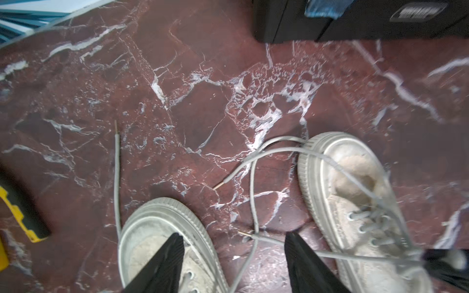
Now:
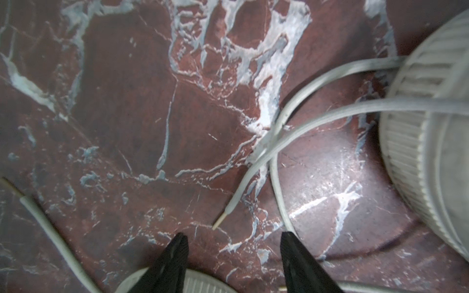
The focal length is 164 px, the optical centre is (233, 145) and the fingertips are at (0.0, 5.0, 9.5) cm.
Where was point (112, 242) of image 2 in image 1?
[149, 179]
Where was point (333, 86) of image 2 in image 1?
[284, 142]
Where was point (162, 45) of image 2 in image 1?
[225, 101]
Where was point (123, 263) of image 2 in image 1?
[147, 196]
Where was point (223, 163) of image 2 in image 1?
[231, 157]
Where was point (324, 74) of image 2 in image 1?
[281, 136]
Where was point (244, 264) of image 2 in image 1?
[220, 219]
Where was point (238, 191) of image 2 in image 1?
[233, 173]
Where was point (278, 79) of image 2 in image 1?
[265, 131]
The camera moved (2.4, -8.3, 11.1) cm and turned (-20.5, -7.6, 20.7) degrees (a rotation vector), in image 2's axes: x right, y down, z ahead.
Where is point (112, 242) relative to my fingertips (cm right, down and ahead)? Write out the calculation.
Match in image 1: (149, 179)
Lens distortion: small
With the camera's turn undone = (149, 179) rotated by (20.5, 7.6, -20.7) degrees = (183, 142)
Disparity in y = 142 - 242 = -100 px
Pixels from centre = 142 - 145 = -3 px
Depth = (focal length * move down - pixels from centre * move ahead) / disparity = (164 * (-8.3) - (-3) * 11.1) / (-100) = (-1361.2 - (-33.3)) / (-100) = -1327.9 / (-100) = 13.3 cm
Right of the camera: about -9.8 cm
Down from the camera: about 7.3 cm
From the fingertips = (right, down, depth) - fingertips = (-9.8, 7.3, 13.3) - (0.0, 5.0, 9.5) = (-9.8, 2.3, 3.8) cm
Would the fingertips close on that exact spot? no
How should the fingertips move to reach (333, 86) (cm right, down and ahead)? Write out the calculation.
Match in image 1: (284, 142)
Lens distortion: small
With the camera's turn undone = (284, 142) rotated by (20.5, 7.6, -20.7) degrees = (299, 54)
Disparity in x = 299 - 333 = -34 px
Pixels from centre = 299 - 233 = 66 px
Depth = (focal length * move right - pixels from centre * move ahead) / disparity = (164 * 2.4 - 66 * 11.1) / (-34) = (393.6 - 732.6) / (-34) = -339 / (-34) = 10.0 cm
Right of the camera: about 6.0 cm
Down from the camera: about -3.4 cm
From the fingertips = (right, down, depth) - fingertips = (6.0, -3.4, 10.0) - (0.0, 5.0, 9.5) = (6.0, -8.4, 0.5) cm
Would the fingertips close on that exact spot? no
